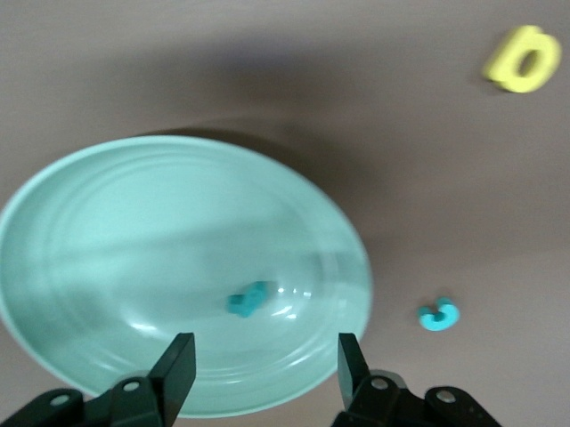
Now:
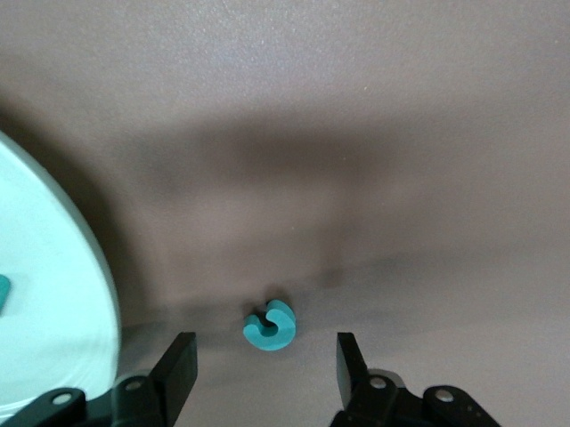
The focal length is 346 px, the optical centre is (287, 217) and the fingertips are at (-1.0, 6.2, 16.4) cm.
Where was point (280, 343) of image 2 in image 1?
[448, 324]
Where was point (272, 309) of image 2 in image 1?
[441, 304]
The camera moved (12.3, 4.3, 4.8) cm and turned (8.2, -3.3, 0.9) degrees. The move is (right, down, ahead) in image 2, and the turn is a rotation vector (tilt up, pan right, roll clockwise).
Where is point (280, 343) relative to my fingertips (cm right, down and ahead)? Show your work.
Same point in image 1: (448, 324)
Lens distortion: small
Corrected for the turn = (448, 324) rotated by (-8.2, 3.3, -0.9) degrees = (486, 382)
Disparity in x = 486 - 280 = 206 px
Pixels from centre = 486 - 287 = 199 px
Depth = (focal length · move right - pixels from centre · move ahead) / disparity = (346 · 12.3 - 199 · 4.8) / 206 = (4255.8 - 955.2) / 206 = 3300.6 / 206 = 16.0 cm
Right of the camera = (x - centre x) · depth / focal length = (280 - 287) · 16.0 / 346 = -0.3 cm
Down from the camera = (y - centre y) · depth / focal length = (343 - 217) · 16.0 / 346 = 5.8 cm
From the fingertips = (right, down, depth) - fingertips = (-0.3, 5.8, 16.0) - (-1.0, 6.2, 16.4) = (0.7, -0.4, -0.4) cm
Between the fingers? yes
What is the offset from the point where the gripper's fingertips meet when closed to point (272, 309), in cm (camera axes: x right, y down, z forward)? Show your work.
Same point in image 1: (441, 304)
Lens distortion: small
Corrected for the turn = (441, 304) rotated by (-8.2, 3.3, -0.9) degrees = (476, 360)
Disparity in x = 476 - 272 = 204 px
Pixels from centre = 476 - 287 = 189 px
Depth = (focal length · move right - pixels from centre · move ahead) / disparity = (346 · 12.3 - 189 · 4.8) / 204 = (4255.8 - 907.2) / 204 = 3348.6 / 204 = 16.4 cm
Right of the camera = (x - centre x) · depth / focal length = (272 - 287) · 16.4 / 346 = -0.7 cm
Down from the camera = (y - centre y) · depth / focal length = (309 - 217) · 16.4 / 346 = 4.4 cm
From the fingertips = (right, down, depth) - fingertips = (-0.7, 4.4, 16.4) - (-1.0, 6.2, 16.4) = (0.3, -1.8, 0.0) cm
Between the fingers? no
